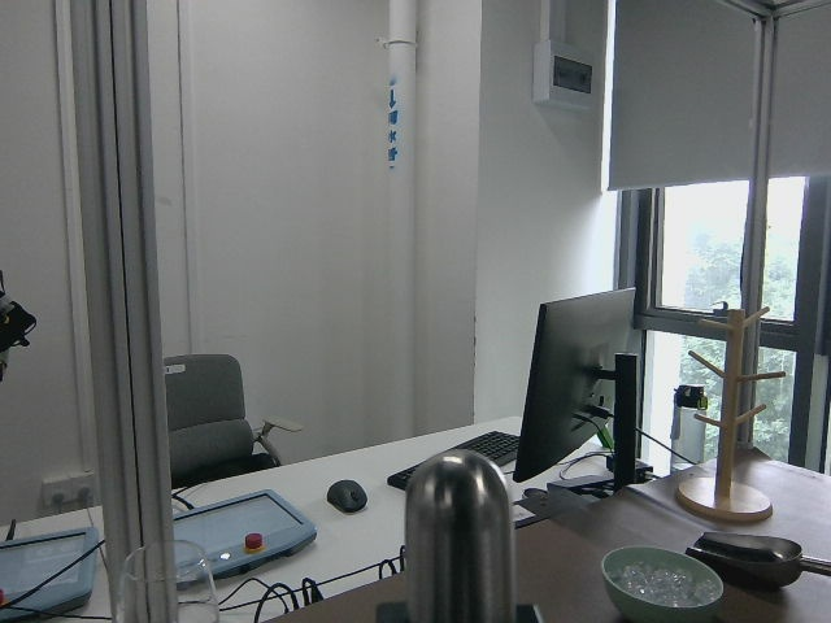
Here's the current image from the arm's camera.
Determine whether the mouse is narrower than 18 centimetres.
Yep
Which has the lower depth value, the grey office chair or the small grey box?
The grey office chair
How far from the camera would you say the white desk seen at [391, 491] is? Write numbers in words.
One hundred thirty-four centimetres
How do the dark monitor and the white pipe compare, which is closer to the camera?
The dark monitor
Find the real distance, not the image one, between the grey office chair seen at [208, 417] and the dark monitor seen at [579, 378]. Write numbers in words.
One hundred fifty-two centimetres
